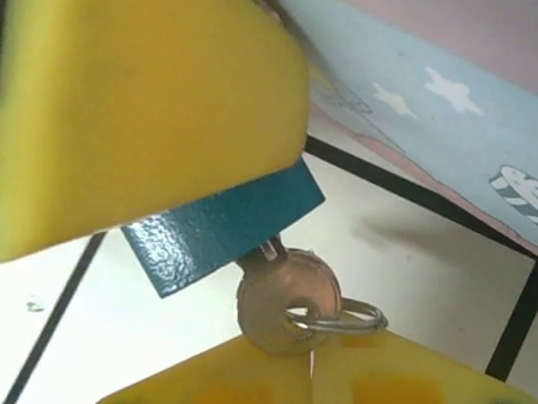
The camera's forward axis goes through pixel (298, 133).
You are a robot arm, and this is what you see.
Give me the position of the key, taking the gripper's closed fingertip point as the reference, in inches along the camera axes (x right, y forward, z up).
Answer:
[-0.1, -0.5, 0.4]
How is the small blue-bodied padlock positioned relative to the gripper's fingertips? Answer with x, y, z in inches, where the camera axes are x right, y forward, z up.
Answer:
[-0.5, -0.6, 0.9]
